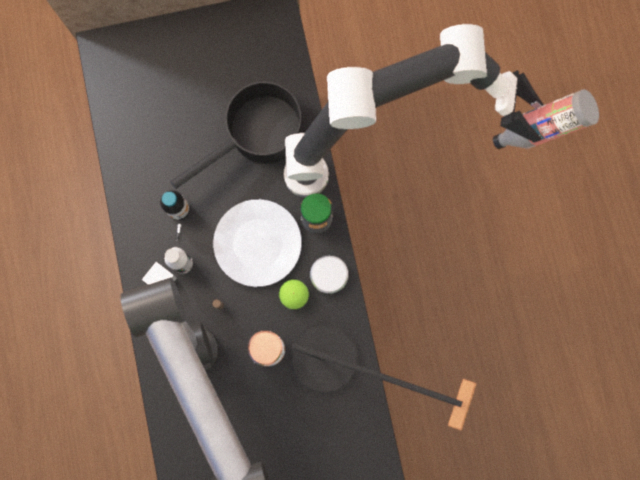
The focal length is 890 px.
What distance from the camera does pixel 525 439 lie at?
2882 millimetres

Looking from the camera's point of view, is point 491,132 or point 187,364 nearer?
point 187,364

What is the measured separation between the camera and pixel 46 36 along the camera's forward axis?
3.103 metres

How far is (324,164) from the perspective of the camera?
202.7cm

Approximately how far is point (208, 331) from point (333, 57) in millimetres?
1422

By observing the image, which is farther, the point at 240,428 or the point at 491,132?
the point at 491,132

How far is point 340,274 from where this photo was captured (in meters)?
1.989

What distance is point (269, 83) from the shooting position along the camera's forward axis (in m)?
1.996

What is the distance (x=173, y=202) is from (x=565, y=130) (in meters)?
0.831

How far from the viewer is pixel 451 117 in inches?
119.97

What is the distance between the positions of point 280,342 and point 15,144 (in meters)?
1.597

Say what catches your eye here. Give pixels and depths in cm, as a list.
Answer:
- jar (316, 213): 191.3 cm

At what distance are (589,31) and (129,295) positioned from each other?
212.0 cm

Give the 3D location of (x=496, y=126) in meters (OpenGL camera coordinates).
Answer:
(0.606, 0.390, -3.041)

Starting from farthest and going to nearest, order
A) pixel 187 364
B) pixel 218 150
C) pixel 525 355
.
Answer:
pixel 525 355 → pixel 218 150 → pixel 187 364

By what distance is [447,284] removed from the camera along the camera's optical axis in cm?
296.1

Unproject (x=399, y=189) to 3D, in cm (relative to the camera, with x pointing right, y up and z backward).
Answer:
(27.0, 17.2, -301.1)

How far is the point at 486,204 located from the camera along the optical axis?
9.844 feet
